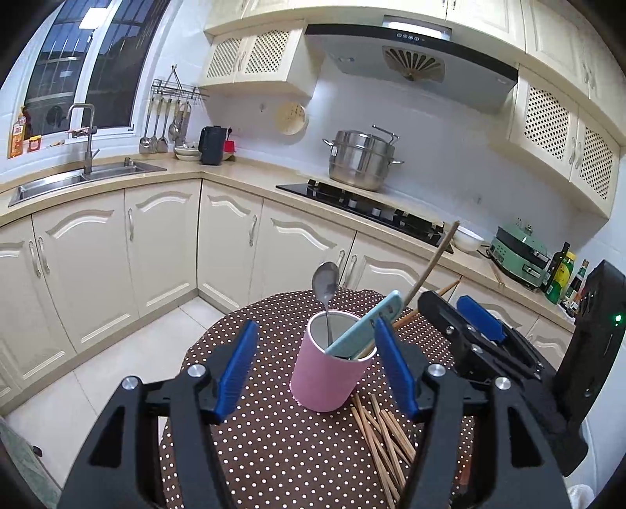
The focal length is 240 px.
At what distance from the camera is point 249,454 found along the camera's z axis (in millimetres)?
185

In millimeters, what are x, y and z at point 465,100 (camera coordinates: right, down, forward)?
(788, -852, 866)

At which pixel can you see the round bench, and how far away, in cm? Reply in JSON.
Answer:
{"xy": [273, 450], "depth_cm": 19.7}

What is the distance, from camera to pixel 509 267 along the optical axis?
727 mm

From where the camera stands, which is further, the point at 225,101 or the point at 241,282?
the point at 225,101

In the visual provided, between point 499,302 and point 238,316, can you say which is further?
point 499,302

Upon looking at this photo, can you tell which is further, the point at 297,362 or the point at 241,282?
the point at 241,282

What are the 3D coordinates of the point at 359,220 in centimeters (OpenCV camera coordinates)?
(15.1, -14.3, 80.8)

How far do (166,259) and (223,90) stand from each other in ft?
3.89

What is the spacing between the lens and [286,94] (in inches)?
49.68

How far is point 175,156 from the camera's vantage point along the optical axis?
128.7 cm

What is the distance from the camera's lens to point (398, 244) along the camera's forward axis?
0.77 meters

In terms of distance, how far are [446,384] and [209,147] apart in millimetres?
1430

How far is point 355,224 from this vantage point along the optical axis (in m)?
0.81

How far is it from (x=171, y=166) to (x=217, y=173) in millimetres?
280

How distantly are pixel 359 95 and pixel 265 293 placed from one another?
1.20 meters

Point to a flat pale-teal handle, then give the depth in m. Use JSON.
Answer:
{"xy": [367, 328], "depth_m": 0.188}

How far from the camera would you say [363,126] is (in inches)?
46.53

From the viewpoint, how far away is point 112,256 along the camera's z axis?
72.3 cm
